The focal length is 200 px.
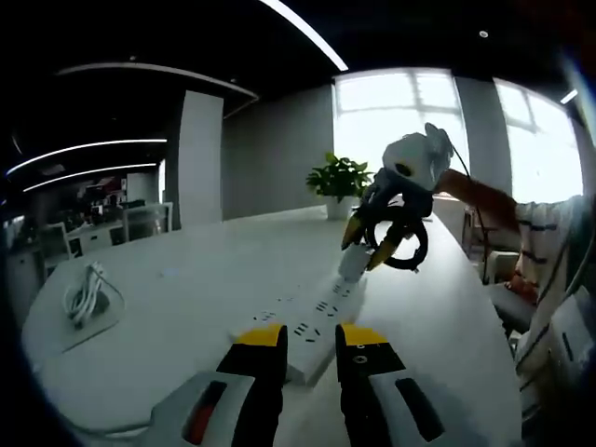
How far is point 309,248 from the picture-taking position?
535mm

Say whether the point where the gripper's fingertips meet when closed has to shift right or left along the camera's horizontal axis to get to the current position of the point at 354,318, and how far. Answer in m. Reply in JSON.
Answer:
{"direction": "right", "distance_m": 0.062}

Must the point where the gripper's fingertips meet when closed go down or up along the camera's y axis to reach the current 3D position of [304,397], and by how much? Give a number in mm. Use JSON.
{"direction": "down", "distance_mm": 80}

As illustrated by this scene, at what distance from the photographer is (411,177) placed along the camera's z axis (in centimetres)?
20.6

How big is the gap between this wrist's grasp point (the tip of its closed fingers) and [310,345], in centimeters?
7.7

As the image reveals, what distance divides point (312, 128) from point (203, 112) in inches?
65.96

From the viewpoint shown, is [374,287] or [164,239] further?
[164,239]

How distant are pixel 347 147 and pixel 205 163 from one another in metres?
2.02

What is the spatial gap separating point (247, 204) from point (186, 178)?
4.028ft

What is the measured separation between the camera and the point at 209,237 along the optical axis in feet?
2.22

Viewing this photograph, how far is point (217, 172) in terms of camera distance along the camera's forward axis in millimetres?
2708

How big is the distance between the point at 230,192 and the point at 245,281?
3510 millimetres

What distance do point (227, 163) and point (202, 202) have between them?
4.052 feet

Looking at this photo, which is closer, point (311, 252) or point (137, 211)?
point (311, 252)

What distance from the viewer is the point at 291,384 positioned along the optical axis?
0.420ft

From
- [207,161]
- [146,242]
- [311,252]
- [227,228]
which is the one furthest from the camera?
[207,161]

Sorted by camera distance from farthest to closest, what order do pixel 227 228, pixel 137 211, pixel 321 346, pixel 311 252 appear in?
pixel 137 211
pixel 227 228
pixel 311 252
pixel 321 346

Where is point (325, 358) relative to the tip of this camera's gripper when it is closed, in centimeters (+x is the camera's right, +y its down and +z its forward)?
(2.1, 6.8, 3.1)

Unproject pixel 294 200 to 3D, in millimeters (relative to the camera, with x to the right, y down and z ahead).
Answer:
(-163, -448, 2799)

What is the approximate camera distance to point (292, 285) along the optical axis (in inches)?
12.73

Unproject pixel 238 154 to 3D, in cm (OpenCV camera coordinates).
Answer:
(-121.8, -140.9, 322.1)

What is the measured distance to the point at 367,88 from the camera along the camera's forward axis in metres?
1.96

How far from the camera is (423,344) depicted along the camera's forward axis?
0.532 feet

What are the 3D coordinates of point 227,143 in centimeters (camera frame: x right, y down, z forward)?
(-152.8, -171.5, 334.2)

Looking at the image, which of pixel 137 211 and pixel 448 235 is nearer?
pixel 448 235

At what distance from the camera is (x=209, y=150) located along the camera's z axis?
99.01 inches

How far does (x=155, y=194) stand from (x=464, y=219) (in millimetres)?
6466
